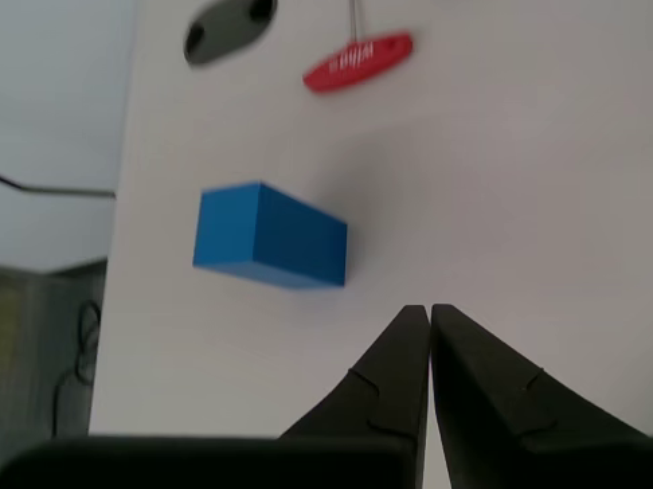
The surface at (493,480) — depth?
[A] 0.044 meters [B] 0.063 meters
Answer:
B
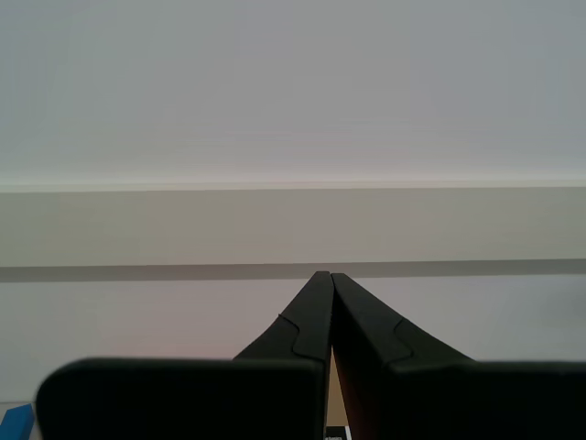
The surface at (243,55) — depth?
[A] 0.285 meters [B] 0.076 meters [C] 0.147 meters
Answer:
A
